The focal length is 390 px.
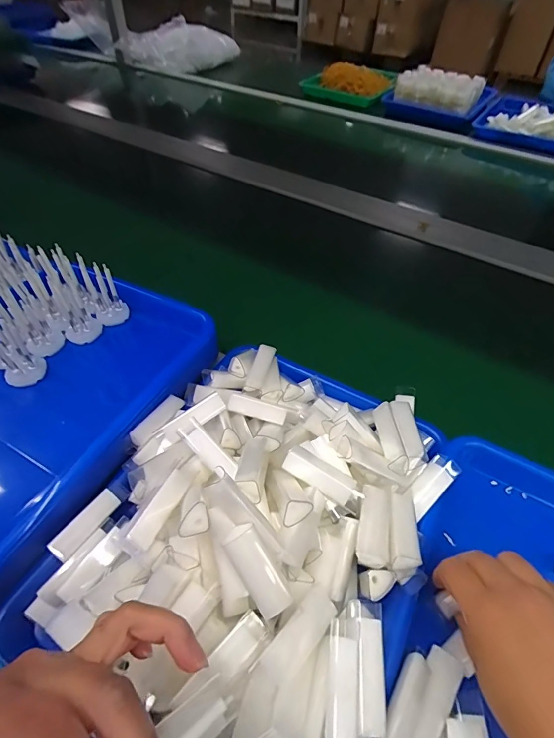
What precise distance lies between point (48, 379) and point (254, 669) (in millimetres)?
324

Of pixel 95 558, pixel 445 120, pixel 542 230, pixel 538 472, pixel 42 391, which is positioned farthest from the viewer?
pixel 542 230

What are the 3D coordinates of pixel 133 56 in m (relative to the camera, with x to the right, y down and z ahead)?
(-0.489, -1.063, 1.318)

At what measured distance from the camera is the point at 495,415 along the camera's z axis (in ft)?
2.263

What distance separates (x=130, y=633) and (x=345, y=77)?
4.599 ft

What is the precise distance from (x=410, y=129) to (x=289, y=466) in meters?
1.047

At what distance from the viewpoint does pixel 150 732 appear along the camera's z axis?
0.486 ft

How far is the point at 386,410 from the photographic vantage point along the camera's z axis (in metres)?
0.349

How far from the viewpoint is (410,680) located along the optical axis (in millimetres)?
239

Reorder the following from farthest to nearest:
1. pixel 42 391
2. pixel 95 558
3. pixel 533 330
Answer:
pixel 533 330
pixel 42 391
pixel 95 558

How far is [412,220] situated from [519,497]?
19.63 inches

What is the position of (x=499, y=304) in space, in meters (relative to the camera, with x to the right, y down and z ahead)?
(0.381, -0.111, 0.665)

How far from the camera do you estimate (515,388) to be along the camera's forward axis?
67.3 cm

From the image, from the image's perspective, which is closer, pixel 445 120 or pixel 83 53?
pixel 445 120

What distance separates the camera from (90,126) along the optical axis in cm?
99.6

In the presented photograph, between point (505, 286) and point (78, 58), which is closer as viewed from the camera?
point (505, 286)

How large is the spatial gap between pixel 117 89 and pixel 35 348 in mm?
1580

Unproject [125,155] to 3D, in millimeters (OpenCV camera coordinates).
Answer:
(-391, -551, 999)

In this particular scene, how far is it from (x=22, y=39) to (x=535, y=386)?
1707mm

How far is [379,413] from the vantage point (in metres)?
0.351

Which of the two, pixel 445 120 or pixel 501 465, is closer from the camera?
pixel 501 465

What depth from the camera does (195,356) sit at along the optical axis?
0.387 meters

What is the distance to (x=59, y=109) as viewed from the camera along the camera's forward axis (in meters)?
0.992
